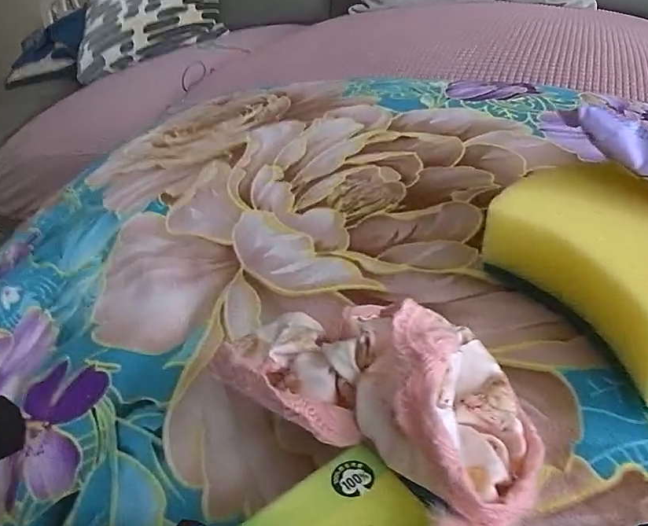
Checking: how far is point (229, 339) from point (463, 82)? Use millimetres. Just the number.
297
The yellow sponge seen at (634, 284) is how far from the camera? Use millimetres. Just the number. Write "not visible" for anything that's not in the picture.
116
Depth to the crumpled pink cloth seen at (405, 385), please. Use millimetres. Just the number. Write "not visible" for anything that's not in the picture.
101
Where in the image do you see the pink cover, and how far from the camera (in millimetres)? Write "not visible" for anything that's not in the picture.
(484, 48), 451 millimeters
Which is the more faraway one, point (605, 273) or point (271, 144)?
point (271, 144)
